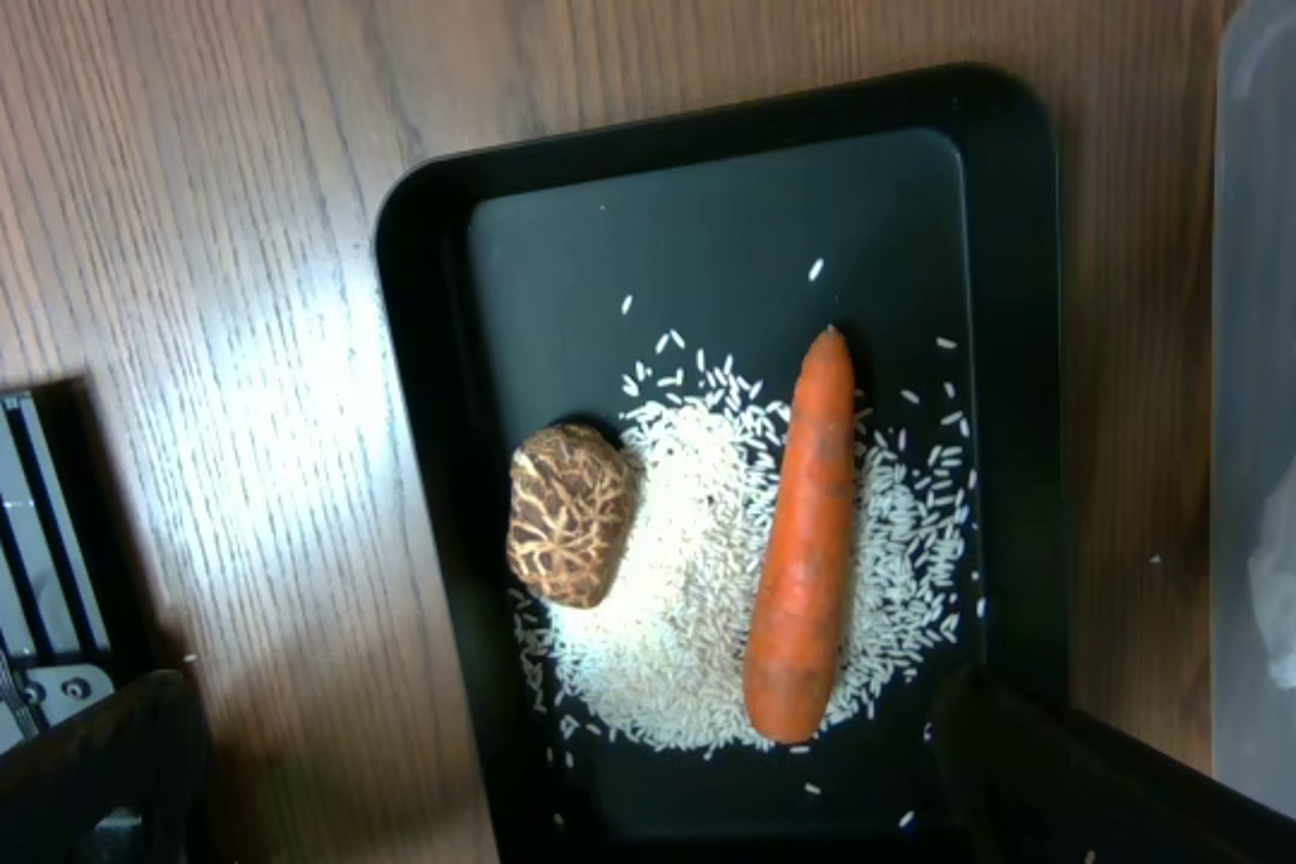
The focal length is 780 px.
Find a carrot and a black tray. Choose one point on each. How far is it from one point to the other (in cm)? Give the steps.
Carrot: at (795, 620), depth ~ 24.9 cm
Black tray: at (882, 176), depth ~ 23.7 cm
Offset across the image ~ 14.0 cm
Depth offset = 24.9 - 23.7 = 1.2 cm
Distance = sqrt(offset across the image**2 + depth offset**2) = sqrt(14.0**2 + 1.2**2) = 14.1 cm
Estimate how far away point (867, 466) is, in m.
0.259
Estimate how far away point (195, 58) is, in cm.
26.2
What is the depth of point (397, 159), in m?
0.260
